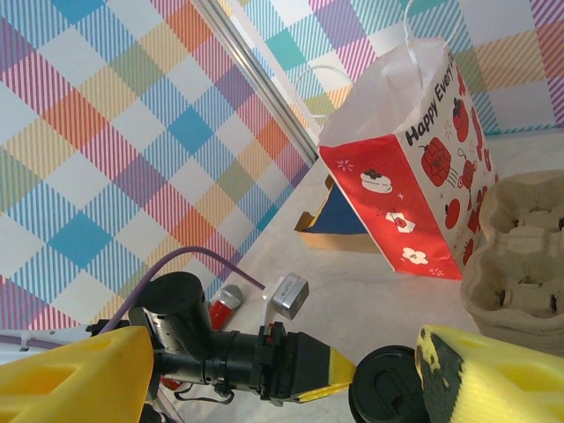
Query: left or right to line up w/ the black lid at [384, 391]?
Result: That's right.
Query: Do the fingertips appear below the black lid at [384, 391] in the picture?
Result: No.
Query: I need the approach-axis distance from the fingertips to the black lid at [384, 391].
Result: Around 13.9 cm forward.
